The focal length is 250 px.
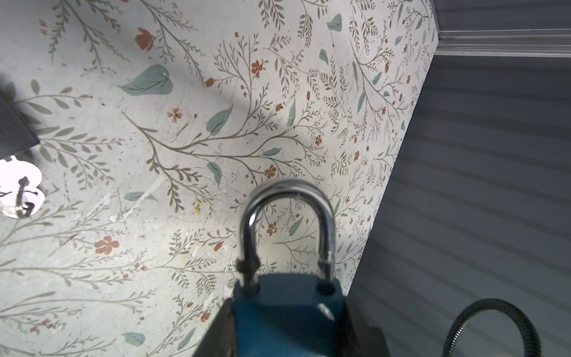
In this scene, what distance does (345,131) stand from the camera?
386mm

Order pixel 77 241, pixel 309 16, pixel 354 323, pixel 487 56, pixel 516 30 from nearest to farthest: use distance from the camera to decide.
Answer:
pixel 354 323
pixel 77 241
pixel 309 16
pixel 516 30
pixel 487 56

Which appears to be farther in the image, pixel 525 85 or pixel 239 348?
pixel 525 85

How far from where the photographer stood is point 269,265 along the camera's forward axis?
344 mm

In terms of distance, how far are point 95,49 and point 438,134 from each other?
0.671 meters

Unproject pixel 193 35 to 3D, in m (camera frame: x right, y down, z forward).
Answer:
(-0.068, -0.099, 0.182)

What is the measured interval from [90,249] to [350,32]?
34.7 cm

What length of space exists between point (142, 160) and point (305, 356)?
16.4cm

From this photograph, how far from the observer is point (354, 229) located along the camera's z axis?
535 millimetres

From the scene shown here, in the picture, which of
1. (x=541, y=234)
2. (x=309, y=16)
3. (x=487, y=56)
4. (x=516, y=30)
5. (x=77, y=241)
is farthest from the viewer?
(x=487, y=56)

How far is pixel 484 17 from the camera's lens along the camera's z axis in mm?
522

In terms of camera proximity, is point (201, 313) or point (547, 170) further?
point (547, 170)

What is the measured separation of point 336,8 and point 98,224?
12.18 inches

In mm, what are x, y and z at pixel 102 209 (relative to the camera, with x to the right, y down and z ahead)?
(-127, 20, 174)

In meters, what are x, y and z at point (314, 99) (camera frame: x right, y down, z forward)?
(0.036, -0.092, 0.308)

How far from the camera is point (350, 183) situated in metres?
0.454

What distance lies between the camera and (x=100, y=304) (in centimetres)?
19.4

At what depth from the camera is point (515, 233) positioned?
0.501 metres

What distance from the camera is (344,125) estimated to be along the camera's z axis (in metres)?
0.378

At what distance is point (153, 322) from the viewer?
23.4 centimetres

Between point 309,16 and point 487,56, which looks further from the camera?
point 487,56

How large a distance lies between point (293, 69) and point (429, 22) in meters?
0.418
